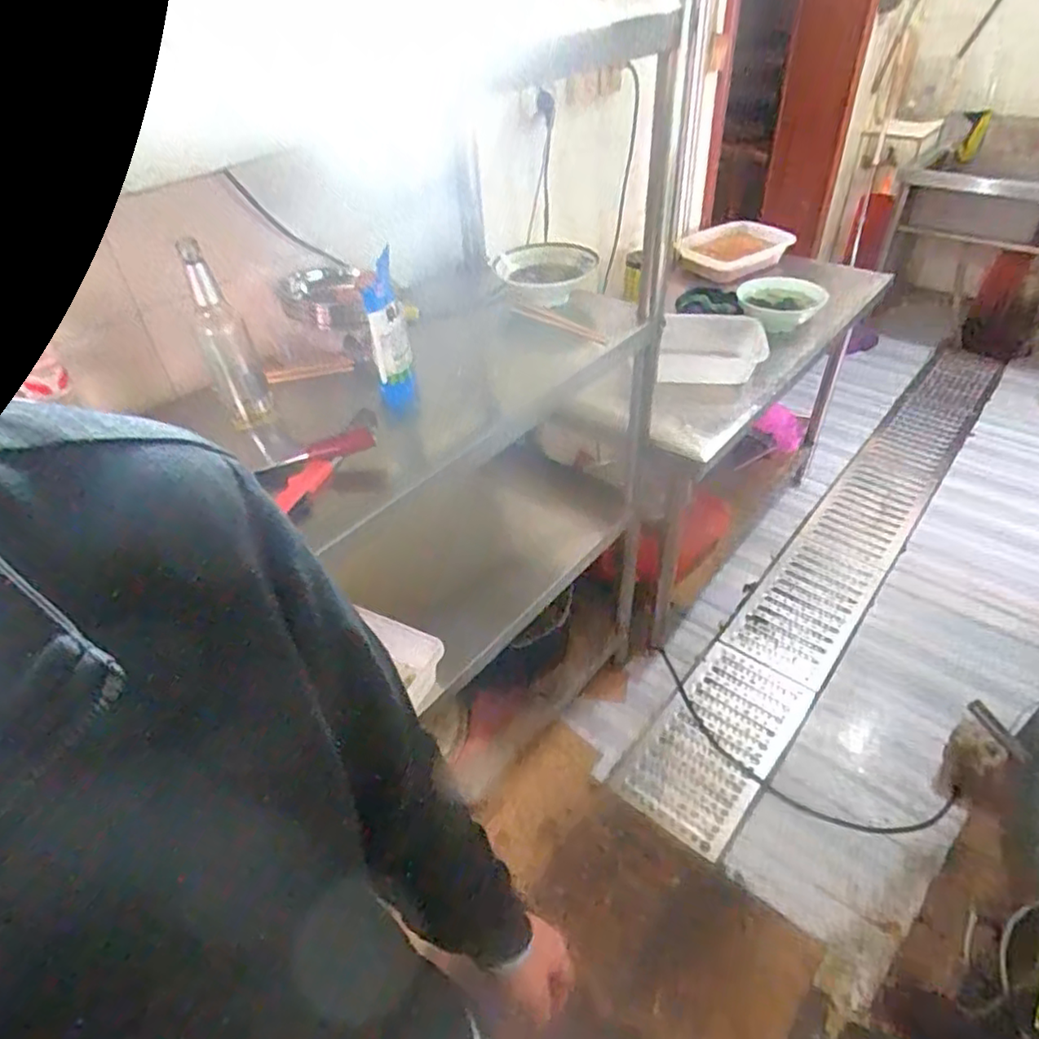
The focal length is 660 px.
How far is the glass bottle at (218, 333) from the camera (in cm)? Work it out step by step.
Opposite edges: (189, 236), (255, 427)
True size ~ 27.0 cm
Size in pixels = sqrt((255 - 189)**2 + (427 - 236)**2) = 202 px
Distance from the camera = focal length * true size / size in pixels = 660 * 27.0 / 202 = 88.2 cm
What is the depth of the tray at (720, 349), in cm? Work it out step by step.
Opposite edges: (660, 348), (769, 351)
True size ~ 24.6 cm
Size in pixels = sqrt((769 - 660)**2 + (351 - 348)**2) = 109 px
Distance from the camera = focal length * true size / size in pixels = 660 * 24.6 / 109 = 149.0 cm
